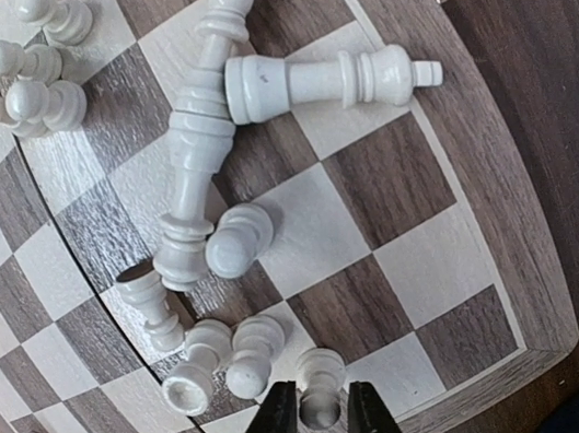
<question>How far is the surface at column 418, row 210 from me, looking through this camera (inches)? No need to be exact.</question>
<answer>4 inches or so.</answer>
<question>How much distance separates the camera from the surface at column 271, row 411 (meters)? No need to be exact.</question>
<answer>0.08 meters or so.</answer>
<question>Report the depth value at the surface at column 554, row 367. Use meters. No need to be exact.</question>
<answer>Around 0.14 meters.</answer>
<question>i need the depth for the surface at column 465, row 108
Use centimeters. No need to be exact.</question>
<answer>Estimated at 10 centimeters.</answer>
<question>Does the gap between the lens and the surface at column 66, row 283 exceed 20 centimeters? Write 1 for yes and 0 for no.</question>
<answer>0</answer>
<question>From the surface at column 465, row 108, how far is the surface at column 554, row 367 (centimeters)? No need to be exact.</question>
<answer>Close to 14 centimeters.</answer>
